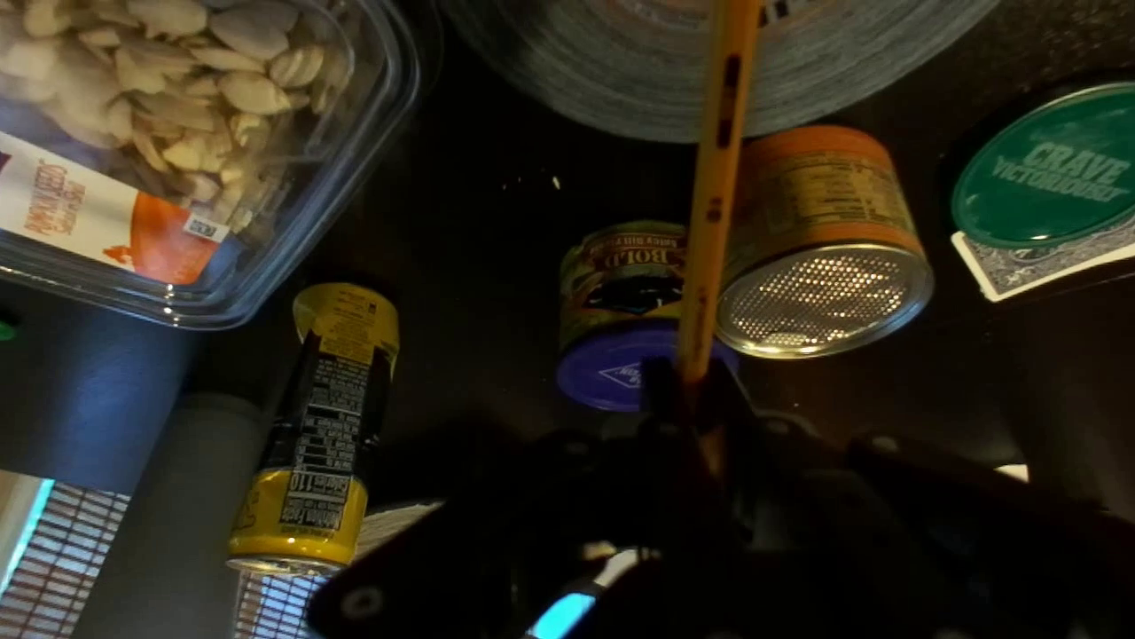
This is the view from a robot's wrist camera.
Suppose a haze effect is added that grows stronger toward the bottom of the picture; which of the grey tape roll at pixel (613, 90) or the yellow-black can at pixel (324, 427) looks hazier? The yellow-black can
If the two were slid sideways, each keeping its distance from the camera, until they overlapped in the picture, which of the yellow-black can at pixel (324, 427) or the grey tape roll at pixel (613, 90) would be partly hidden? The yellow-black can
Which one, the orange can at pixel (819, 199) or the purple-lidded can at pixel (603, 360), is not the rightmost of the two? The purple-lidded can
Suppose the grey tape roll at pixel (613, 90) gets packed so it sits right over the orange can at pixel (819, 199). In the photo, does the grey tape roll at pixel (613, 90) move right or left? Right
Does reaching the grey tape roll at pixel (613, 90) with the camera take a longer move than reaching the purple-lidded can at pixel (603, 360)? No
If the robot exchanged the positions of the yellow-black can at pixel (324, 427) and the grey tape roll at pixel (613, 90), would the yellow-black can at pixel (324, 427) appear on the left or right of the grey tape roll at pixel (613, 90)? Right
